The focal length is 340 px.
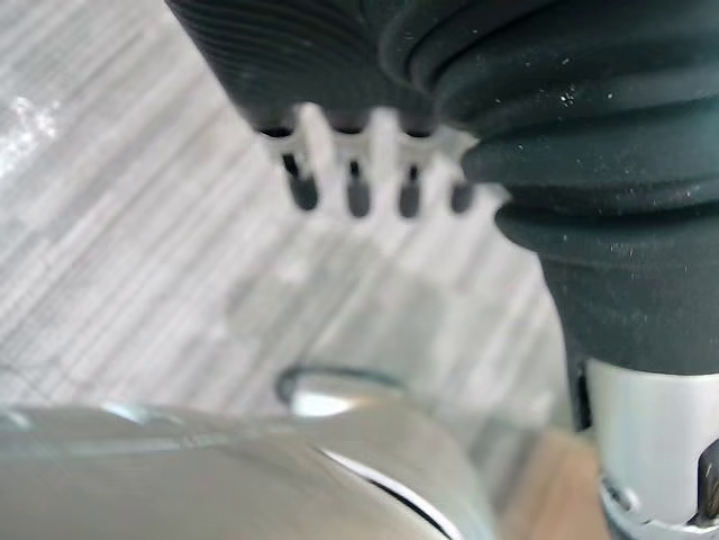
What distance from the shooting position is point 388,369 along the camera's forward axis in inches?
20.60

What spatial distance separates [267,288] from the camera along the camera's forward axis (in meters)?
0.51

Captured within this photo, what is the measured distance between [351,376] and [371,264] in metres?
0.17

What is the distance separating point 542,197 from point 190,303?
1.712 ft

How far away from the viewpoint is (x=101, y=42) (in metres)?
0.53

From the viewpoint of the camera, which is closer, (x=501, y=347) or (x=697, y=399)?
(x=697, y=399)

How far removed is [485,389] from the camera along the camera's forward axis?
0.54 meters

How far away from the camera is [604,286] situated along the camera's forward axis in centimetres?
7.1

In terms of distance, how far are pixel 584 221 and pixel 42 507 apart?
14.7cm

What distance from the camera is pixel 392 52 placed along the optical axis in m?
0.07

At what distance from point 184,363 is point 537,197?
1.728 feet

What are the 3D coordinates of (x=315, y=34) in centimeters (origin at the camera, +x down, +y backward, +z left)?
(-5.2, -7.2, 1.2)

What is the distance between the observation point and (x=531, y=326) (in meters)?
0.57

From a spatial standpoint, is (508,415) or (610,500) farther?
(508,415)

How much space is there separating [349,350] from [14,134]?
0.60 metres

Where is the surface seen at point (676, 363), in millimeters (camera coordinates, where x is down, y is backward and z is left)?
(17, -70, -64)

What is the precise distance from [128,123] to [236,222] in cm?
22.5

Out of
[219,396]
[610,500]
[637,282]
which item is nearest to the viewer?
[637,282]

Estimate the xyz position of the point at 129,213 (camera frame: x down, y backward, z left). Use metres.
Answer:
(-0.101, -0.501, 0.355)

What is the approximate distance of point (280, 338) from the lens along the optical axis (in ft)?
1.66

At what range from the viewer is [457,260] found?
566 millimetres

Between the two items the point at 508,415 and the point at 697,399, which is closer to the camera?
the point at 697,399

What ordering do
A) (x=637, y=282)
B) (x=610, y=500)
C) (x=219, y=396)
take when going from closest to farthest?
(x=637, y=282) → (x=610, y=500) → (x=219, y=396)
